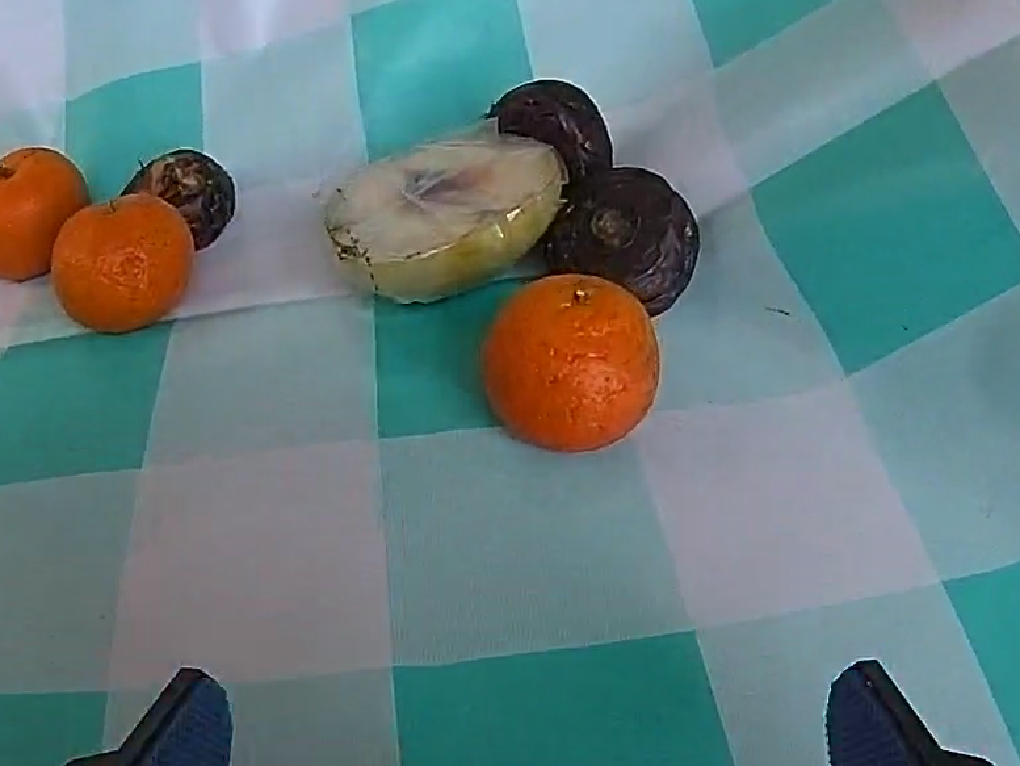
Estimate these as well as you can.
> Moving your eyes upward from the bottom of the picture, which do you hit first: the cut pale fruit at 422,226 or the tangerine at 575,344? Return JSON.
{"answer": "the tangerine"}
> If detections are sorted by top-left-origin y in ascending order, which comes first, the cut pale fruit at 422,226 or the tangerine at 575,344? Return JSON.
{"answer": "the cut pale fruit"}
